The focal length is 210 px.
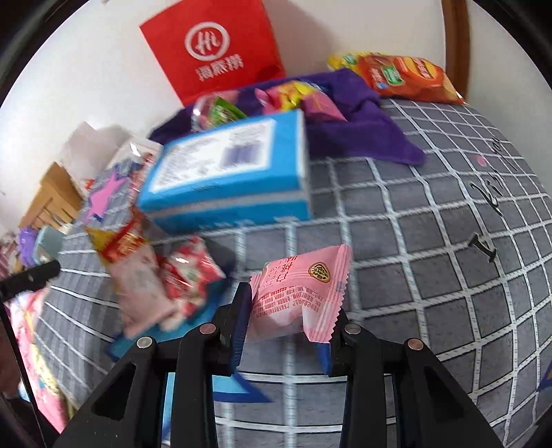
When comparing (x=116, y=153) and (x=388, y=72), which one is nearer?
(x=388, y=72)

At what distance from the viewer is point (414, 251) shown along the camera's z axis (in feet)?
0.446

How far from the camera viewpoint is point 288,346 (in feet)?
0.394

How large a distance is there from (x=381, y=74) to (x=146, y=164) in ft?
1.170

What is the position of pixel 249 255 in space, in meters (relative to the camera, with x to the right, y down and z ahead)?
(-0.024, 0.017, 0.168)

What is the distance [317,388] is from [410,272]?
0.325 feet

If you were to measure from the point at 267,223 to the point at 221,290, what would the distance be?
6.7 centimetres

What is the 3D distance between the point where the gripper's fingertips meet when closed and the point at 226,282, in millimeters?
53

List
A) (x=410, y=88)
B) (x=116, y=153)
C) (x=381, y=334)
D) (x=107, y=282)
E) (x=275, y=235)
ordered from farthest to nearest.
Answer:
(x=116, y=153) → (x=410, y=88) → (x=107, y=282) → (x=275, y=235) → (x=381, y=334)

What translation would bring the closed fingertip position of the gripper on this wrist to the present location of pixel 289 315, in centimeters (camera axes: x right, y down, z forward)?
(0.3, -0.1, -4.1)

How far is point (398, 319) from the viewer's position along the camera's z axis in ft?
0.366

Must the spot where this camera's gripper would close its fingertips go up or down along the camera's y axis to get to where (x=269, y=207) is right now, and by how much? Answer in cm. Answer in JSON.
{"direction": "up", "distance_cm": 5.6}

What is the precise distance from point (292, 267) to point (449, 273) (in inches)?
4.70

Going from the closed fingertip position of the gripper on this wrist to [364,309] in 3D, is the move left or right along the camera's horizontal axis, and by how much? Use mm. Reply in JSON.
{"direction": "right", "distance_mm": 53}

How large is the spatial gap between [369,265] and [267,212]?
8.7 cm

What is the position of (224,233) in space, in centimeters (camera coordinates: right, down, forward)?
(-5.0, -0.1, 18.4)

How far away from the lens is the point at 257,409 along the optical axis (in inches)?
3.96

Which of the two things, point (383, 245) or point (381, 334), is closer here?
point (381, 334)

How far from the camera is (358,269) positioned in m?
0.141

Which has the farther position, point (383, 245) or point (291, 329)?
point (383, 245)

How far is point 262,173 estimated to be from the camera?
0.444 feet

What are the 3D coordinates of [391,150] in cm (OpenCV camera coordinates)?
(11.2, -8.5, 18.1)

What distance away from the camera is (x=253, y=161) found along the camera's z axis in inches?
5.60

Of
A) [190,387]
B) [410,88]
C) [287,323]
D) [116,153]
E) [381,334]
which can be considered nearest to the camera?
[190,387]

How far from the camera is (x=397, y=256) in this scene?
0.138 m

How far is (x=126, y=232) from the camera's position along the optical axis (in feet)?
0.588

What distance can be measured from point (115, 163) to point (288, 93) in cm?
48.7
